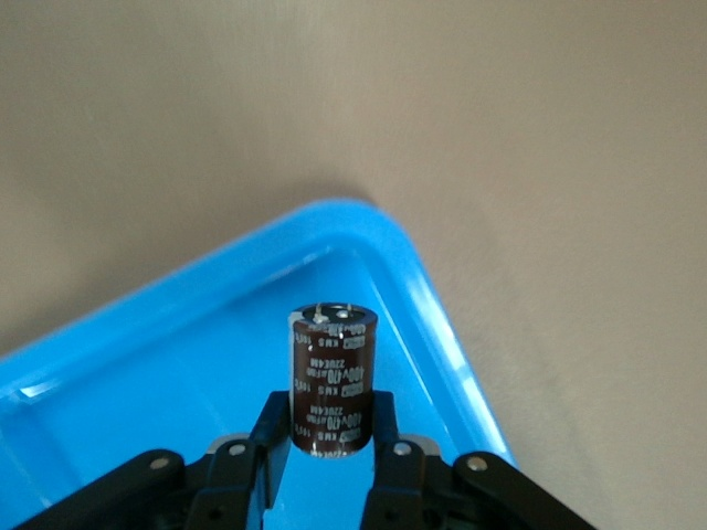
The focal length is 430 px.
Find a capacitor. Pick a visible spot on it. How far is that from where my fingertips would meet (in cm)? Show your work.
Where the fingertips would meet: pixel (330, 431), depth: about 16.4 cm
Capacitor: pixel (331, 381), depth: about 13.8 cm
Ahead = object depth - fingertip depth = 13.8 - 16.4 = -2.6 cm
Right of the fingertips: about 0.2 cm
Down from the fingertips: about -2.6 cm
Total distance = sqrt(ahead^2 + right^2 + down^2) = sqrt((-2.6)^2 + 0.2^2 + (-2.6)^2) = 3.7 cm
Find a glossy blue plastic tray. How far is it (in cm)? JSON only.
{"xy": [435, 320], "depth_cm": 18.6}
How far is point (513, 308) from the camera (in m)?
0.221
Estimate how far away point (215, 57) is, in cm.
19.7
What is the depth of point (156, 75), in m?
0.198
